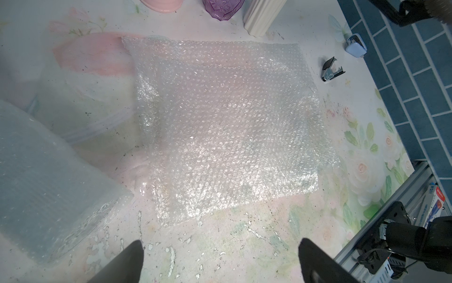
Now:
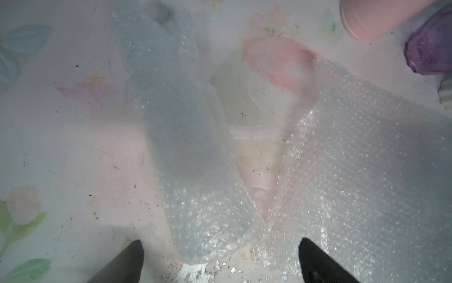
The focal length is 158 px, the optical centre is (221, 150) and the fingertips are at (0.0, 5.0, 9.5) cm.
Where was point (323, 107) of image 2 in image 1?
[153, 74]
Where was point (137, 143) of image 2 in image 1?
out of view
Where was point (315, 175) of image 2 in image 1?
[179, 130]
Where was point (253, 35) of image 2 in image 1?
[60, 41]
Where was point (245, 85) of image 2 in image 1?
[76, 87]
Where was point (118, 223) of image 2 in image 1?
out of view
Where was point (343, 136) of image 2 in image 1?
[183, 89]
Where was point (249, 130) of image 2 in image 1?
[101, 123]
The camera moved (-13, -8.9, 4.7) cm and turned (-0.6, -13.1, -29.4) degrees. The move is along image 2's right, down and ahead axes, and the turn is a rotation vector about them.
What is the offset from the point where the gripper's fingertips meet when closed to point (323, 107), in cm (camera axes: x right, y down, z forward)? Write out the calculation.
Same point in image 1: (153, 74)
Lens distortion: small
With the camera's turn undone = (153, 74) rotated by (0.6, 13.1, 29.4) degrees = (235, 61)
Disparity in x = 235 − 323 = -88 px
Pixels from centre = 235 − 221 = 14 px
Depth = (focal length × move right − pixels from centre × move ahead) ÷ disparity = (158 × (-13) − 14 × 4.7) ÷ (-88) = (-2054 − 65.8) ÷ (-88) = -2119.8 ÷ (-88) = 24.1 cm
Right of the camera ≈ 15.6 cm
Down from the camera ≈ -6.1 cm
From the fingertips = (right, down, depth) − fingertips = (15.6, -6.1, 24.1) − (0.0, 5.0, 9.5) = (15.6, -11.1, 14.6) cm
Between the fingers? no
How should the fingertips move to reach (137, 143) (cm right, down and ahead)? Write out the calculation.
Same point in image 1: out of view, so can't triangulate
Depth by eye ≈ 21.9 cm
Right of the camera = (x − centre x) × depth ÷ focal length = (137 − 221) × 21.9 ÷ 158 = -11.6 cm
Down from the camera = (y − centre y) × depth ÷ focal length = (143 − 150) × 21.9 ÷ 158 = -1.0 cm
From the fingertips = (right, down, depth) − fingertips = (-11.6, -1.0, 21.9) − (0.0, 5.0, 9.5) = (-11.6, -6.0, 12.4) cm
Between the fingers? no
